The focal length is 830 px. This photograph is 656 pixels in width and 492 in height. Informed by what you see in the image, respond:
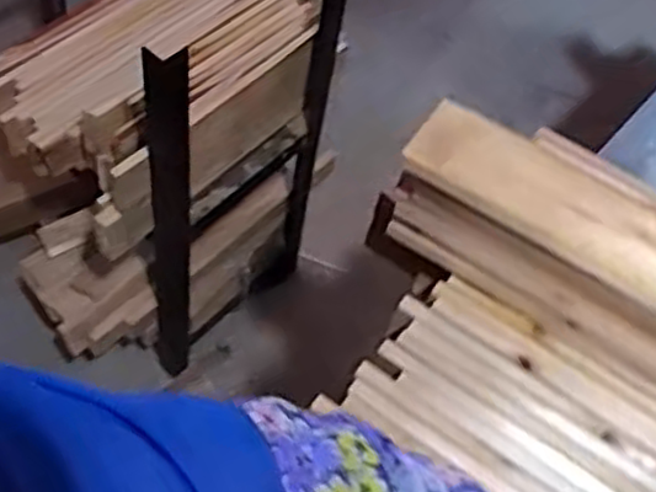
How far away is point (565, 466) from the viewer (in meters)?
0.690

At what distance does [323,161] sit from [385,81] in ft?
1.803

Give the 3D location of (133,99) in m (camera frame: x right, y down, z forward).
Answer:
(-0.251, -0.190, 1.043)

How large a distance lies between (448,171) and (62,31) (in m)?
0.766

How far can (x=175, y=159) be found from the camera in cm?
102.8

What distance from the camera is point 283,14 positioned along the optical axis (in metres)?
1.175

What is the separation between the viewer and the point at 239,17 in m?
1.184

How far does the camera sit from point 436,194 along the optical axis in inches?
27.81

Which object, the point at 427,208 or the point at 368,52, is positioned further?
the point at 368,52

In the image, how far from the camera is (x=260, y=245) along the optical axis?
4.835 feet

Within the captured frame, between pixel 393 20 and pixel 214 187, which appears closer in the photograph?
pixel 214 187

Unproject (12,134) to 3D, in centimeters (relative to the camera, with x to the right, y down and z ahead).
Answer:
(-45.5, -16.0, 115.5)

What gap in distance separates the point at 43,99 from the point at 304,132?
39.6 centimetres

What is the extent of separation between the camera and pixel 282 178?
1.472 meters

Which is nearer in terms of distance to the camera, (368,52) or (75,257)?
(75,257)

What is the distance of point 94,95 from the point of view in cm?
116.3

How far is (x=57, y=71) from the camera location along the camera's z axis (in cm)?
117.6

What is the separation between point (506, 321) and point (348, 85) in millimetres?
1298

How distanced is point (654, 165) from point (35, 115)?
823mm

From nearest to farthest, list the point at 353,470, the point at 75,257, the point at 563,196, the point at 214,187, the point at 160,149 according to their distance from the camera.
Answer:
the point at 353,470 → the point at 563,196 → the point at 160,149 → the point at 214,187 → the point at 75,257

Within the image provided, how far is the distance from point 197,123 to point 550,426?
595 mm

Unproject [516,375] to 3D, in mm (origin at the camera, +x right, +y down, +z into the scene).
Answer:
(154, 105, 726)

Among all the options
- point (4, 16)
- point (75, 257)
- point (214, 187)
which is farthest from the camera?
point (4, 16)
